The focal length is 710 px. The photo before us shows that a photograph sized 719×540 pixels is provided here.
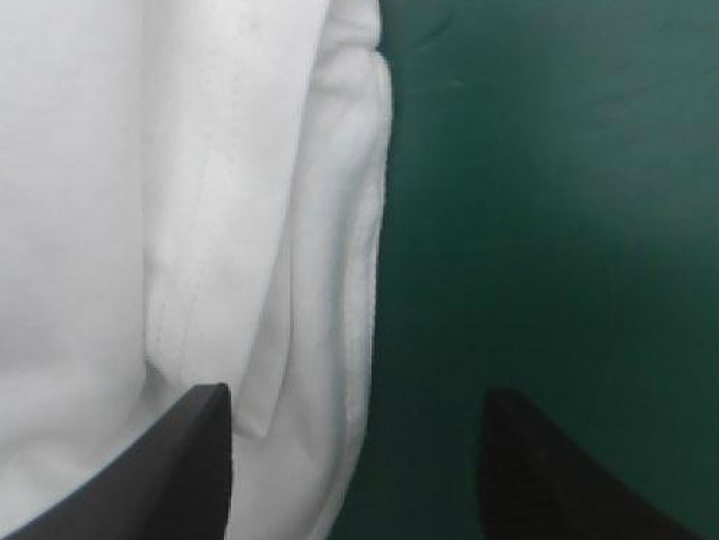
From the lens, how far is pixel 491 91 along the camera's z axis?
5.36 inches

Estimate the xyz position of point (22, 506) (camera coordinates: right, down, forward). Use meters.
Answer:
(-0.067, 0.047, 0.142)

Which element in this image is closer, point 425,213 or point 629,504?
point 629,504

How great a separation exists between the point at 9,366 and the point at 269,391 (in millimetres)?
49

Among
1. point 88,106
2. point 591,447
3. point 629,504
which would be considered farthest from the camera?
point 591,447

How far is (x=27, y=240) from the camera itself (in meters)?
0.125

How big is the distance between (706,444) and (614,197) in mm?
56

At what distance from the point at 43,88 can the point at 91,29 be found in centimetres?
1.3

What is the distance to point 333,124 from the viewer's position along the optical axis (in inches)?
5.33

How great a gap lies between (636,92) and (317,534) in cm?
11.3

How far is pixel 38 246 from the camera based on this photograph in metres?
0.126

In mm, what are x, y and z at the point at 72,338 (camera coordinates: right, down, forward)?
(-55, 13, 135)

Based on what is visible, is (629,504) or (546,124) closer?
(629,504)

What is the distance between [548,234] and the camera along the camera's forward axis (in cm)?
14.2

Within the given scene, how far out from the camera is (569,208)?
0.140 metres

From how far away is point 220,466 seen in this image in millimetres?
113

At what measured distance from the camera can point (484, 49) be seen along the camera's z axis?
13.4cm

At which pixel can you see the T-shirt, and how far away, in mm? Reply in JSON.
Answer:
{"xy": [106, 198], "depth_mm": 129}
